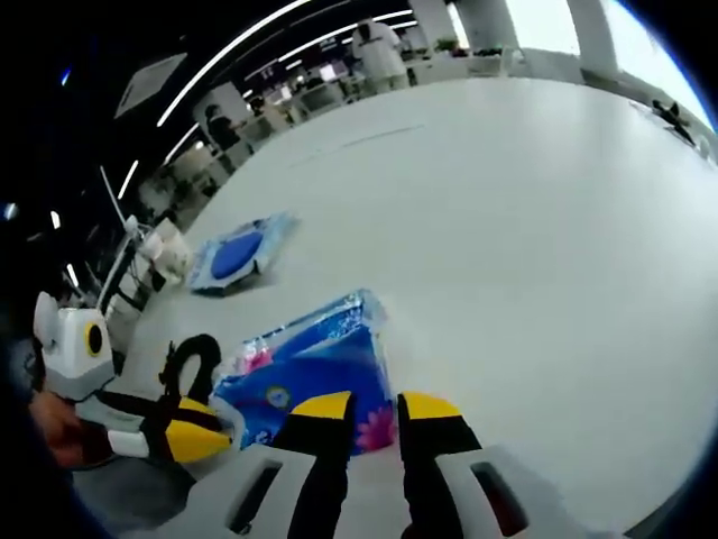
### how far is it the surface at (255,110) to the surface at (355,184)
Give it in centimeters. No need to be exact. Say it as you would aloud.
Two hundred seventy-nine centimetres.

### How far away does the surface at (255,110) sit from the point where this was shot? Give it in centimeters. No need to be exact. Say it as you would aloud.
One hundred ninety-seven centimetres.

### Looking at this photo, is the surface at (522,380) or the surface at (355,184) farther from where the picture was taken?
The surface at (355,184).

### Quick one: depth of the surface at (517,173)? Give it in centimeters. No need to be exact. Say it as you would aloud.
Twenty centimetres.

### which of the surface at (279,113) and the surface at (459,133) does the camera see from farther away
The surface at (279,113).

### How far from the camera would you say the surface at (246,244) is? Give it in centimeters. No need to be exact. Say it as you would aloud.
Twenty-nine centimetres.

